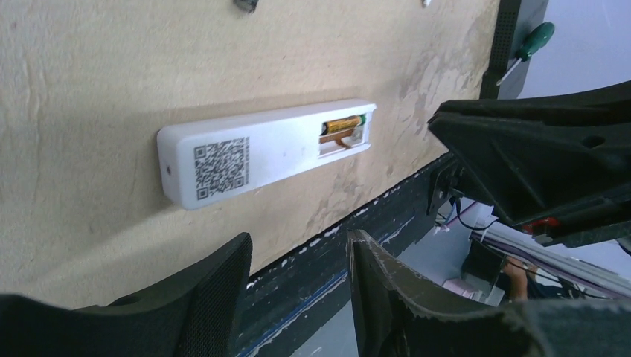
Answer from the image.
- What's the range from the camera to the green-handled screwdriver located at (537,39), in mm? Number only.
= 455
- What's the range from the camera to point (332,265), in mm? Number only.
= 302
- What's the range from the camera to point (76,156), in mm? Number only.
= 120
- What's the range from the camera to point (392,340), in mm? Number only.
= 68
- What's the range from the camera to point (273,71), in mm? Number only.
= 176
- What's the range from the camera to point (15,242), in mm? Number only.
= 115
